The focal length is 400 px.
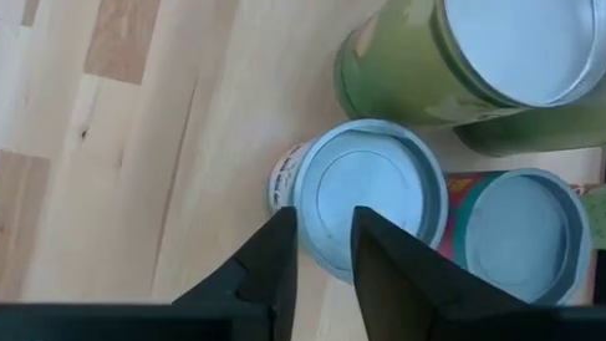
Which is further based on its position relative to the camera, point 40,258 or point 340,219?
point 40,258

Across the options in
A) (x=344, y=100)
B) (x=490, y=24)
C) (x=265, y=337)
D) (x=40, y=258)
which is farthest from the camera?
(x=40, y=258)

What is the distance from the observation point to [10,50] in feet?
0.99

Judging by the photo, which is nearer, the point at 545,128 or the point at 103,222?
the point at 545,128

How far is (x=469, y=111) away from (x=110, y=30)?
295 mm

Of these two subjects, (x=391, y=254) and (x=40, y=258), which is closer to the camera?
(x=391, y=254)

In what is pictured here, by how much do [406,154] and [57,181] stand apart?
27.4cm

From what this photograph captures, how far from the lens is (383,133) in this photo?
0.17 metres

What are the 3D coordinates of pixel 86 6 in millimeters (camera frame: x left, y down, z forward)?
(177, -134, 319)

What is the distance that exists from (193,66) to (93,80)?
0.263ft

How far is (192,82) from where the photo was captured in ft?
1.11

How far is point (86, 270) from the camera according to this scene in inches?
12.30

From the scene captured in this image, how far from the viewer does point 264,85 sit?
1.165ft

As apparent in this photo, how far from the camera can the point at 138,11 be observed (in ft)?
1.08

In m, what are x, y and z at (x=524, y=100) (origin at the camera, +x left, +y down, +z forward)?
(-0.071, -0.023, 0.130)

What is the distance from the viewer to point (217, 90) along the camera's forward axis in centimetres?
34.4

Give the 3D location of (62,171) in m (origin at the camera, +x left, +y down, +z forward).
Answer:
(0.189, 0.000, 0.310)

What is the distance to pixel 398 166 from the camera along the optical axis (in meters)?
0.17

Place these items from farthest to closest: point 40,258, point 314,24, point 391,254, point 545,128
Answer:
point 314,24, point 40,258, point 545,128, point 391,254

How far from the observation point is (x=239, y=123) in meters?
0.35

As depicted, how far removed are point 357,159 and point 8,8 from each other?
315 mm

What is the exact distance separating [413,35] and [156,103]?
24.6cm

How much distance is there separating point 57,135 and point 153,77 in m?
0.09
